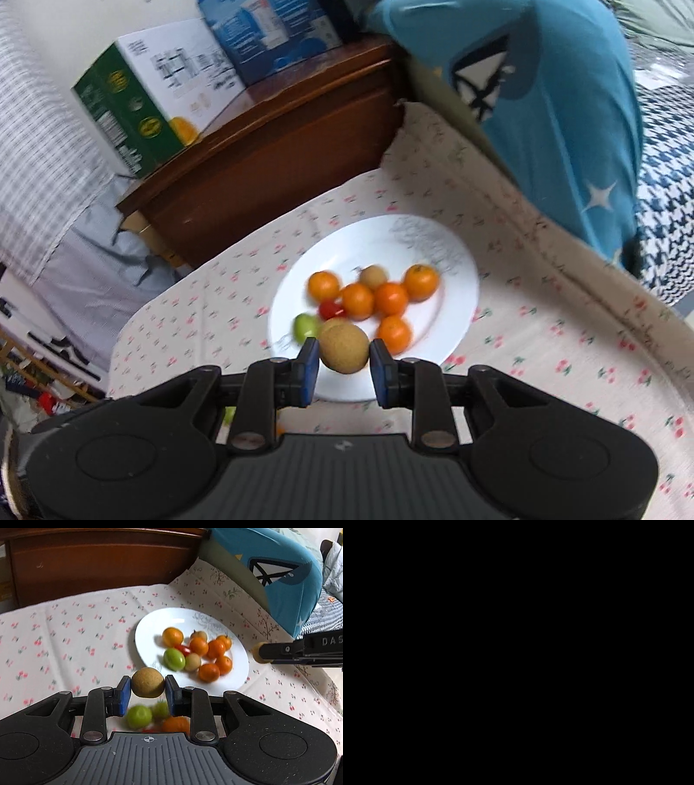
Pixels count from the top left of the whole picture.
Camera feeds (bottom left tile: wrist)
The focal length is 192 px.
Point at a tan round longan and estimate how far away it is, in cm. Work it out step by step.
Location: (148, 682)
Edges: (147, 667), (147, 698)
Apparent span = 698 - 667 = 31 px
Real span ≈ 2.4 cm
Distance from the camera = focal length * real span / apparent span = 192 * 2.4 / 31 = 14.9 cm
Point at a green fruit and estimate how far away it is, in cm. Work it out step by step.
Location: (174, 658)
Edges: (163, 654), (185, 665)
Apparent span = sqrt((185 - 163)^2 + (665 - 654)^2) = 25 px
Real span ≈ 3.4 cm
Distance from the camera = focal length * real span / apparent span = 192 * 3.4 / 25 = 26.1 cm
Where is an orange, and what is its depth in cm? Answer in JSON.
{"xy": [176, 724], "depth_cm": 19.0}
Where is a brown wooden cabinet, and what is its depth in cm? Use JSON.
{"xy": [98, 559], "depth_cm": 37.6}
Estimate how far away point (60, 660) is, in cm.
25.3
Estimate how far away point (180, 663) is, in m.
0.264
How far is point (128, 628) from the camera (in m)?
0.334
